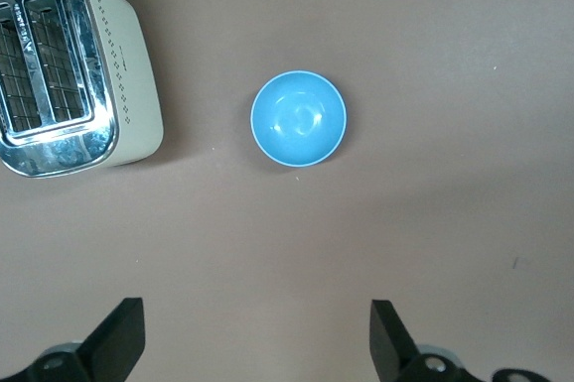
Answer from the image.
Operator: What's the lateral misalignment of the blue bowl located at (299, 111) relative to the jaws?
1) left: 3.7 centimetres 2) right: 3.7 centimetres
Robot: 2
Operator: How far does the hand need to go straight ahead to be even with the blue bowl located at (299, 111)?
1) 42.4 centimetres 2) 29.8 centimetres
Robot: 1
